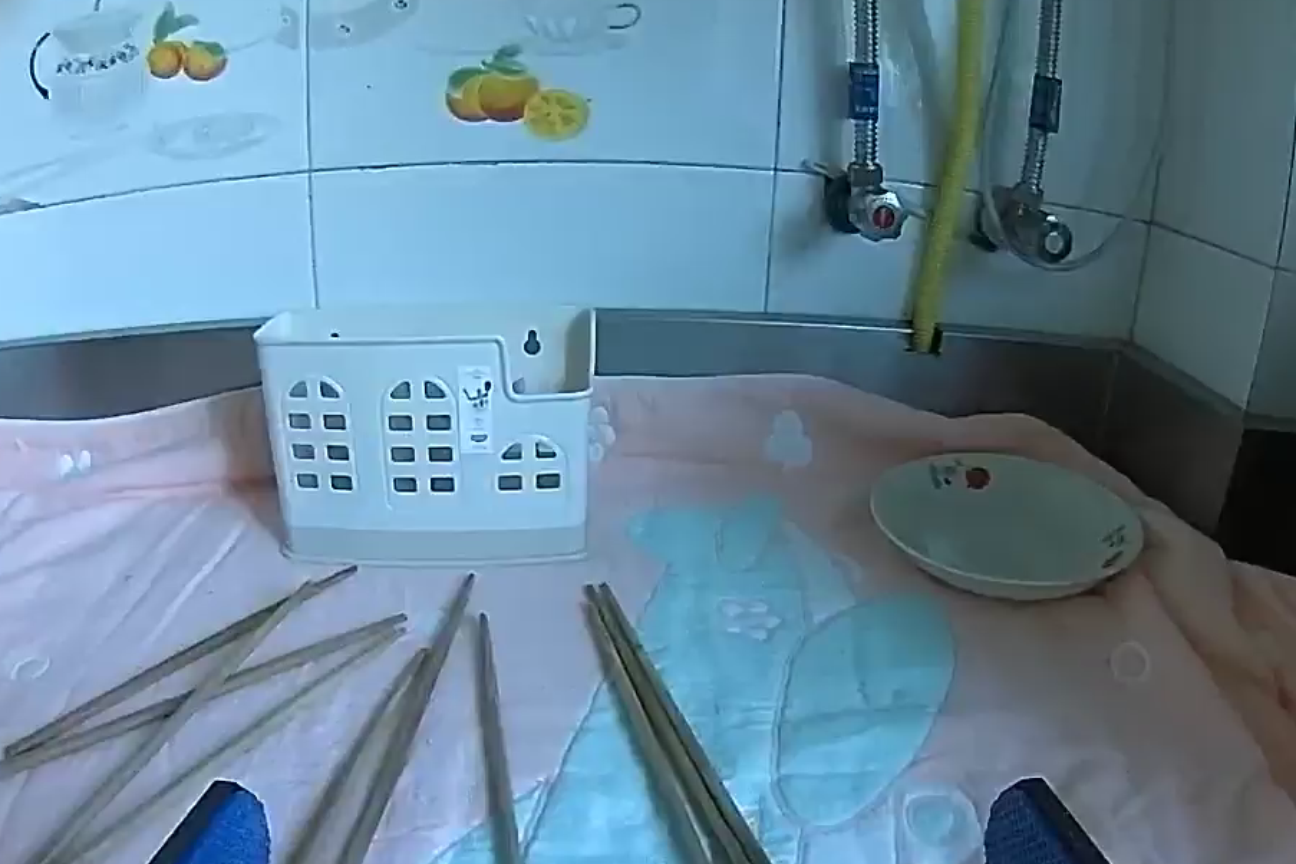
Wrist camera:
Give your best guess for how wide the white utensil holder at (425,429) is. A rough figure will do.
19 centimetres

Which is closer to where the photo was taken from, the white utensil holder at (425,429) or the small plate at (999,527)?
the white utensil holder

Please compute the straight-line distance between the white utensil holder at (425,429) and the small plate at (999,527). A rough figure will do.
38 centimetres

